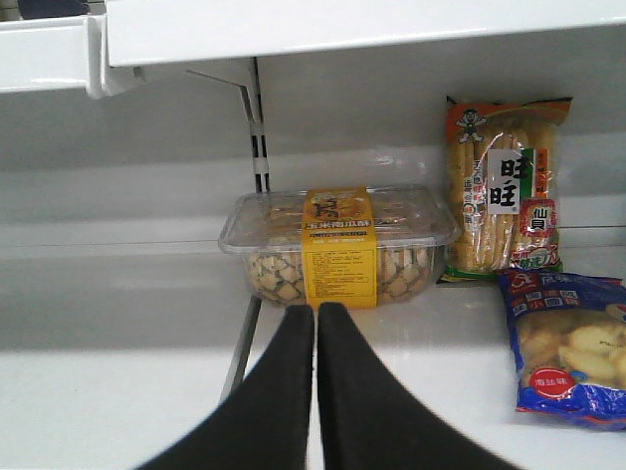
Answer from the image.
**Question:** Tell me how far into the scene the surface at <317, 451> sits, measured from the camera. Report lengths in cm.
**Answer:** 34.9

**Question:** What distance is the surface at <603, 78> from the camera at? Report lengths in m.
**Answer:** 0.526

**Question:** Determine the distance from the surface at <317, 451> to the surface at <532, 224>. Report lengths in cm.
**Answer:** 32.0

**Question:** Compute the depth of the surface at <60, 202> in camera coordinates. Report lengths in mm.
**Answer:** 662

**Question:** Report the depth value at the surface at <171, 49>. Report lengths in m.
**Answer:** 0.208

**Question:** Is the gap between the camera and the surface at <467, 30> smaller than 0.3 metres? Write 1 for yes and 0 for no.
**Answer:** 1

